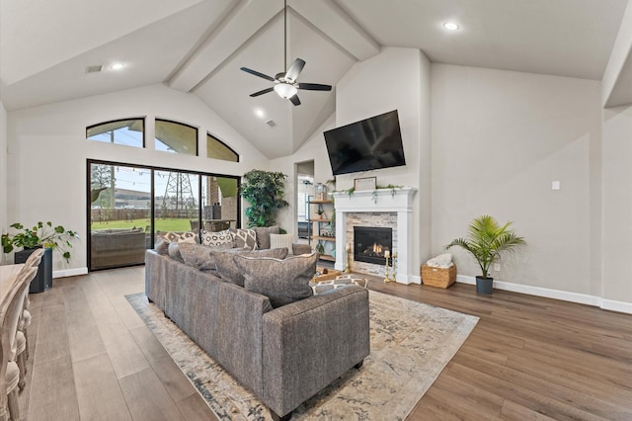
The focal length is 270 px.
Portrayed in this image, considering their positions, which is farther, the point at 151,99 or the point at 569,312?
the point at 151,99

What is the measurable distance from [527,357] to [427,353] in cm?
81

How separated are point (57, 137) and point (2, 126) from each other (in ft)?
2.32

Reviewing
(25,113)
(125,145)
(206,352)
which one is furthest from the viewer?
(125,145)

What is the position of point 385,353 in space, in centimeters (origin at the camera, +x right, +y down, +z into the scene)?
(58, 120, 230)

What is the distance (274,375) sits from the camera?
4.97 feet

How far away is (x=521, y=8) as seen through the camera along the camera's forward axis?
2646 mm

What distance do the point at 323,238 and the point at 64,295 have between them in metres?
4.49

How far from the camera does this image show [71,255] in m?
4.96

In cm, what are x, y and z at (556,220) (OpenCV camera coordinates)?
(320, 14, 365)

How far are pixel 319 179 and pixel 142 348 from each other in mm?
4990

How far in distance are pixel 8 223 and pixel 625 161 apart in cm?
867

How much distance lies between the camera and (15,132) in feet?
14.7

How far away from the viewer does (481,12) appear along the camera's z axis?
114 inches

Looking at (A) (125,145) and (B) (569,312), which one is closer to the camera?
(B) (569,312)

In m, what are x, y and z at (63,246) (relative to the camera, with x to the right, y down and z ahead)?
(-4.52, 0.65, 4.91)

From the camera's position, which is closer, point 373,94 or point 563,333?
point 563,333

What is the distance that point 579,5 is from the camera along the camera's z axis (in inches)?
94.0

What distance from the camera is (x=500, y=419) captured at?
62.5 inches

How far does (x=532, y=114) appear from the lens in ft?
12.5

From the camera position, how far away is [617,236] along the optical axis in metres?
3.18

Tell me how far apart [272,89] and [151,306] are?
3.22 meters

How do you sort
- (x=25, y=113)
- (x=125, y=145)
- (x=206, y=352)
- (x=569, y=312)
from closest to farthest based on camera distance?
(x=206, y=352) < (x=569, y=312) < (x=25, y=113) < (x=125, y=145)
